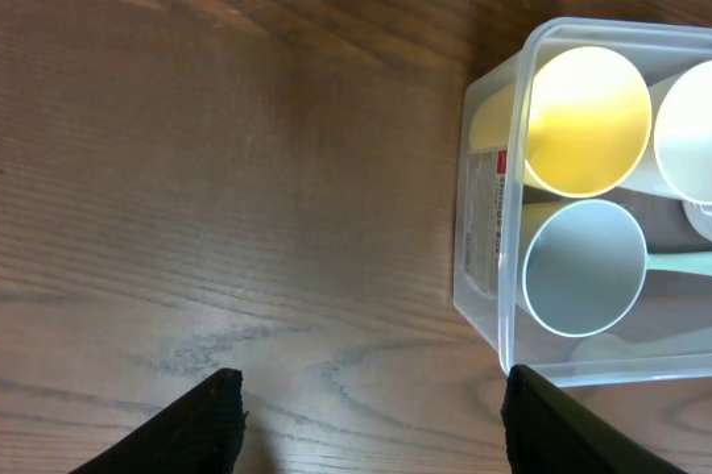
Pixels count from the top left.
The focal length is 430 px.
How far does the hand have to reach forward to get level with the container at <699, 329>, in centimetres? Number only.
21.8

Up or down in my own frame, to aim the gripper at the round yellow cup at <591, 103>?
up

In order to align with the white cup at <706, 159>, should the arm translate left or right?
right

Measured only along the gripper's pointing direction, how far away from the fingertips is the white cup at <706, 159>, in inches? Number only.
6.7

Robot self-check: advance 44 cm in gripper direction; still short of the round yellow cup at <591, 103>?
no

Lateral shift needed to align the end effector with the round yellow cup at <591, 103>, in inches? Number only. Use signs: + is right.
+5.2

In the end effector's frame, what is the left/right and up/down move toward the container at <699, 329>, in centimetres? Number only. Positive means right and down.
[+28.3, +15.6]

